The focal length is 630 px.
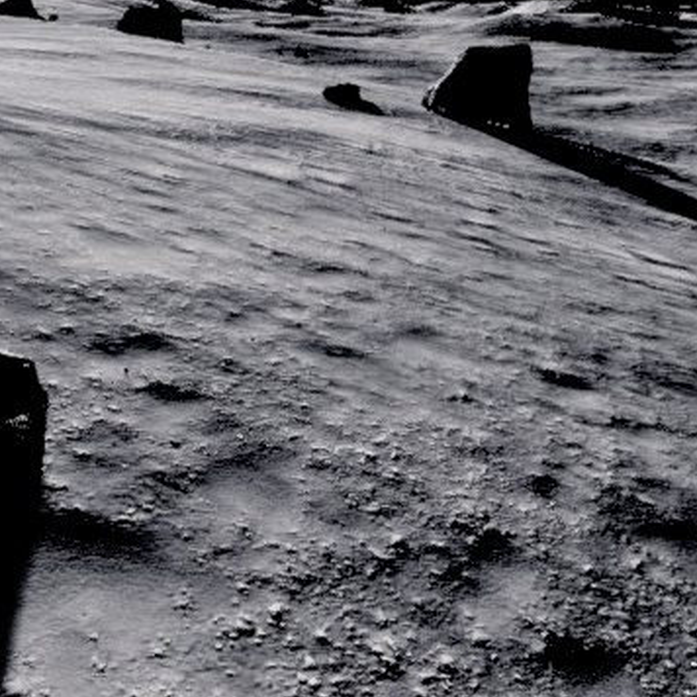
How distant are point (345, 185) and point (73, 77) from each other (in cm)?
2332

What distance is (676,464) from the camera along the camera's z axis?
8047mm

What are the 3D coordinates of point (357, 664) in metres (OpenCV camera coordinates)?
(0.05, 2.06, 4.53)

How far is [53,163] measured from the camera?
11.8 metres

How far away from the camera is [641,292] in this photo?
1450 centimetres

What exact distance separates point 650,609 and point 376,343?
13.9 feet

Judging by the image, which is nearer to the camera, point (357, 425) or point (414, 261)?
point (357, 425)

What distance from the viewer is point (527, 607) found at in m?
5.42

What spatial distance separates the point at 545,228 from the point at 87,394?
15.4 m

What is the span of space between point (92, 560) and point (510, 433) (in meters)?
4.78

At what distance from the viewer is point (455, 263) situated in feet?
42.2

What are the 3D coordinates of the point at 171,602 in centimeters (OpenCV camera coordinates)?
(-120, 166, 445)

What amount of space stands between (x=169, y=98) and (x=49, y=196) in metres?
19.8

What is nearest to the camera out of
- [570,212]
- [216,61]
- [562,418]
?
[562,418]

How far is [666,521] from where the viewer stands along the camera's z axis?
6963 millimetres

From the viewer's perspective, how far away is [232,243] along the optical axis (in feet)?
34.4

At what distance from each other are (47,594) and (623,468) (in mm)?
6129

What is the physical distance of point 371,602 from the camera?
5.02 meters

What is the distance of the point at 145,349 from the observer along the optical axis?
695 centimetres

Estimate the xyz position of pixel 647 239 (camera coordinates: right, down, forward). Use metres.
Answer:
(9.98, -3.76, 21.04)

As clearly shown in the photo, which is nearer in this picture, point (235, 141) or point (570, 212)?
point (235, 141)

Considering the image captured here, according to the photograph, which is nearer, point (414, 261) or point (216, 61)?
point (414, 261)

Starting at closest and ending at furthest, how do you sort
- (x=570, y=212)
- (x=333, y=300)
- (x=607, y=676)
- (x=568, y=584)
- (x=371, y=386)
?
1. (x=607, y=676)
2. (x=568, y=584)
3. (x=371, y=386)
4. (x=333, y=300)
5. (x=570, y=212)
